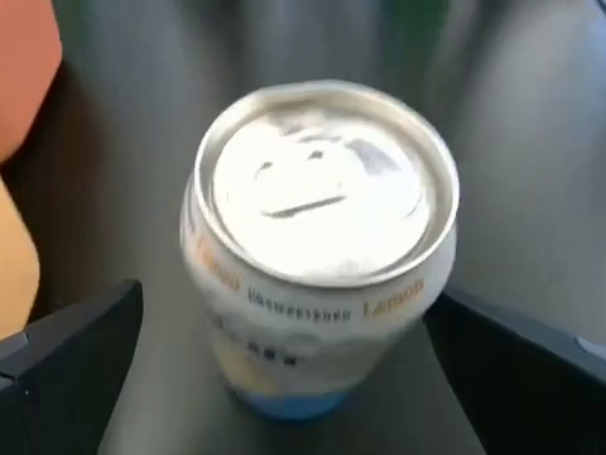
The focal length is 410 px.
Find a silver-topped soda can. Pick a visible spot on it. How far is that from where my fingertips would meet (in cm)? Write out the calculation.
Where the fingertips would meet: pixel (285, 301), depth ≈ 11.0 cm
Silver-topped soda can: pixel (317, 229), depth ≈ 8.5 cm
Forward = object depth − fingertip depth = 8.5 − 11.0 = -2.5 cm
Right of the fingertips ≈ 0.4 cm
Down from the fingertips ≈ -1.9 cm
Straight-line distance = √(forward² + right² + down²) = √((-2.5)² + 0.4² + (-1.9)²) = 3.2 cm
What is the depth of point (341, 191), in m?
0.09
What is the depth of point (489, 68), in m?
0.29
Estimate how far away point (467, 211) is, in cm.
22.8
